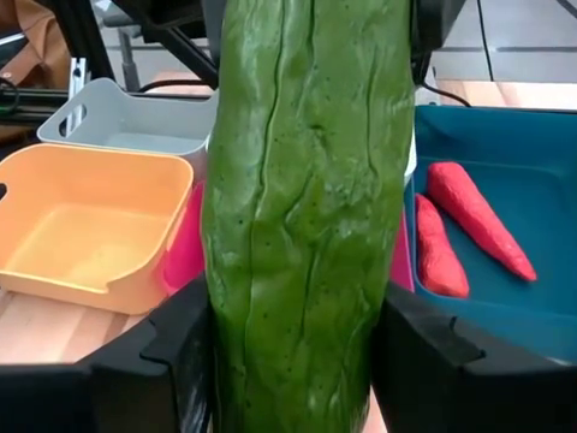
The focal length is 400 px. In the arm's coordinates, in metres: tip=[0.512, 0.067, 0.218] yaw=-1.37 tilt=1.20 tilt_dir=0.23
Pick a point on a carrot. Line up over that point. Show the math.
Carrot: at (452, 188)
Going straight down, the gripper lands at: (288, 285)
Error right in the image ≈ 0.180 m
Error up in the image ≈ 0.245 m
Image right, in the arm's axes = (cos(yaw), sin(yaw)) = (cos(-1.37), sin(-1.37)) = (0.199, -0.980)
Image up, in the arm's axes = (-sin(yaw), cos(yaw)) = (0.980, 0.199)
Move = error right * image right + error up * image up = 0.180 * (0.199, -0.980) + 0.245 * (0.980, 0.199) = (0.276, -0.128) m
Target = tip + move = (0.512, 0.067) + (0.276, -0.128) = (0.788, -0.061) m
Distance to move = sqrt(0.276^2 + (-0.128)^2) = 0.304 m
Already lined up (within 0.02 m)? 0.304 >= 0.02, so no
